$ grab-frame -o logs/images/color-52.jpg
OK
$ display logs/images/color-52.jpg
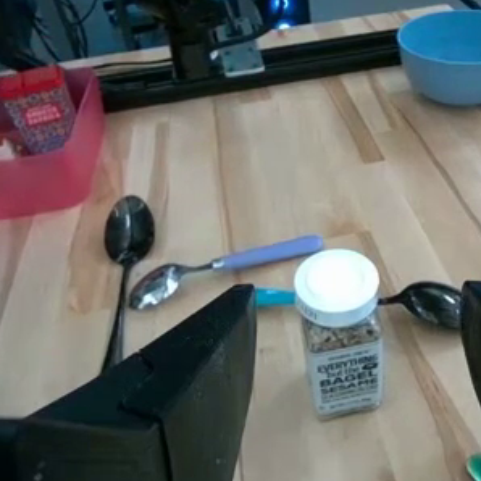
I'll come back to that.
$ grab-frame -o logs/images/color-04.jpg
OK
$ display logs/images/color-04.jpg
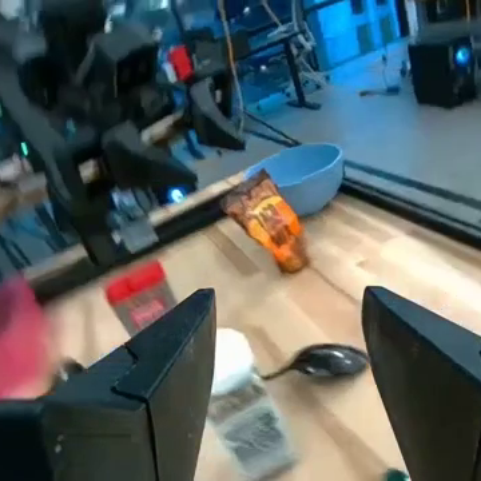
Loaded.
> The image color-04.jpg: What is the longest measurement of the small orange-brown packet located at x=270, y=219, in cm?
11.9
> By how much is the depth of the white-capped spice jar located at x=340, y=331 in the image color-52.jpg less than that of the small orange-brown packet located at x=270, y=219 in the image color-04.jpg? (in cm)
24.0
